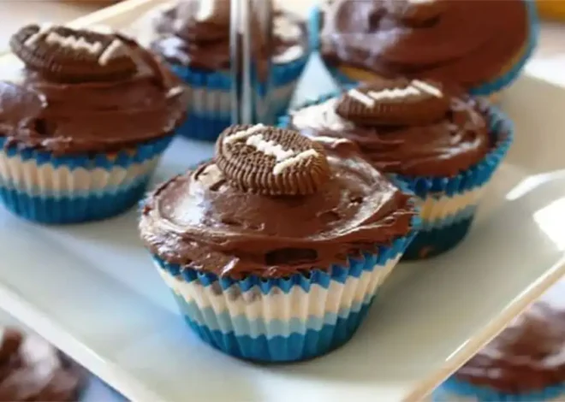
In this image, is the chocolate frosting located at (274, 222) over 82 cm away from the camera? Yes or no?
No.
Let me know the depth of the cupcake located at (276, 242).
The camera sees the cupcake located at (276, 242) at a depth of 36.8 cm.
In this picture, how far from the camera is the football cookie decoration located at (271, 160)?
The camera's distance to the football cookie decoration located at (271, 160) comes out to 38.2 cm.
